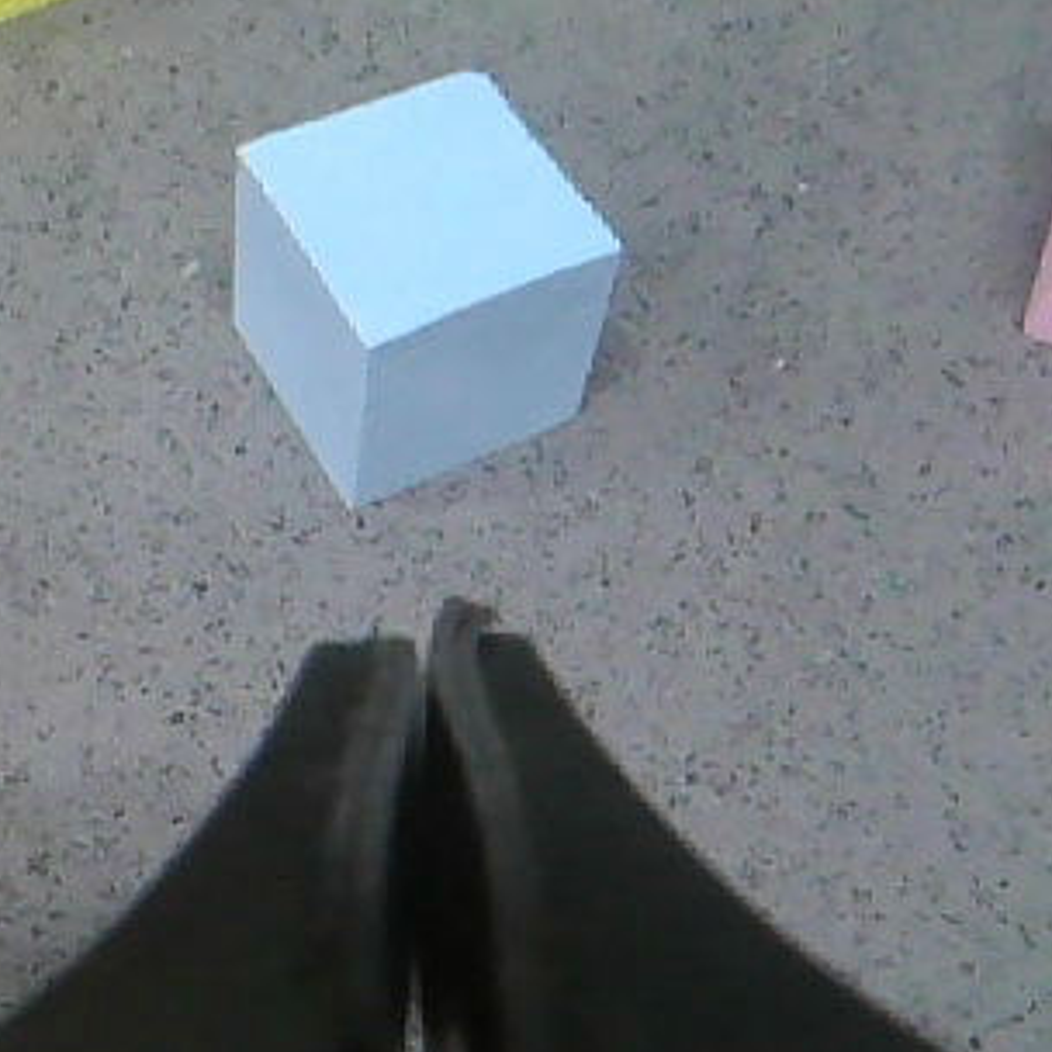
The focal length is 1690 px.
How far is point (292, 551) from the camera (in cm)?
36.2
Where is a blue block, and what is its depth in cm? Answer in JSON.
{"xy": [427, 268], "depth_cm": 33.5}
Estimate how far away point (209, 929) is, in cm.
7.9
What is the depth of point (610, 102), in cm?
45.3
